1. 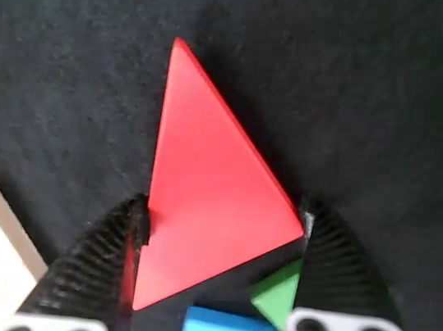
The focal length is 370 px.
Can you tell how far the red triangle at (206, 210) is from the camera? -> 0.117 m
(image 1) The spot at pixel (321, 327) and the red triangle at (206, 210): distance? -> 0.049 m
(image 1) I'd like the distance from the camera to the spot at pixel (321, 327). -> 0.079 m
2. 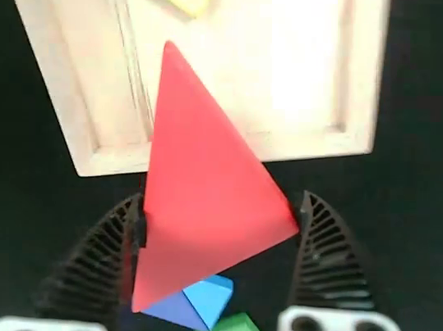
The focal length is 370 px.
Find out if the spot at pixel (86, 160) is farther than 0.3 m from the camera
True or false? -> False
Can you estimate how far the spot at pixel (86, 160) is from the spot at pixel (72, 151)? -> 0.007 m
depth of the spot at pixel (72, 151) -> 0.159 m
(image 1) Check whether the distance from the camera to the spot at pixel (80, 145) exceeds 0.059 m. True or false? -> True
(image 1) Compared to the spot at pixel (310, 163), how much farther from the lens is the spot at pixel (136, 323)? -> 0.033 m
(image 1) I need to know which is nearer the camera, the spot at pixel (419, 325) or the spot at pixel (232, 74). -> The spot at pixel (232, 74)
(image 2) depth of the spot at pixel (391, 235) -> 0.193 m
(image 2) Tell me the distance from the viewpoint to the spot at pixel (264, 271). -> 0.204 m
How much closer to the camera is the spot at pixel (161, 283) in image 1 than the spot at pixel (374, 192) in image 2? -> 0.047 m
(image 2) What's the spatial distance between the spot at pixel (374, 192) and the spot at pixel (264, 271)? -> 0.070 m
